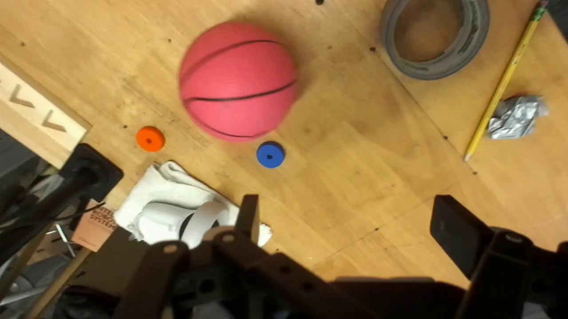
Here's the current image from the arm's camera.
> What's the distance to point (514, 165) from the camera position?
40.0cm.
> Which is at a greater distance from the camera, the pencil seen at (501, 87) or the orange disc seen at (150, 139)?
The orange disc.
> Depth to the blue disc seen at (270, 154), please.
43.2cm.
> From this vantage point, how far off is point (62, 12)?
38.2cm.
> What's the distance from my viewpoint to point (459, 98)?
36.7cm.
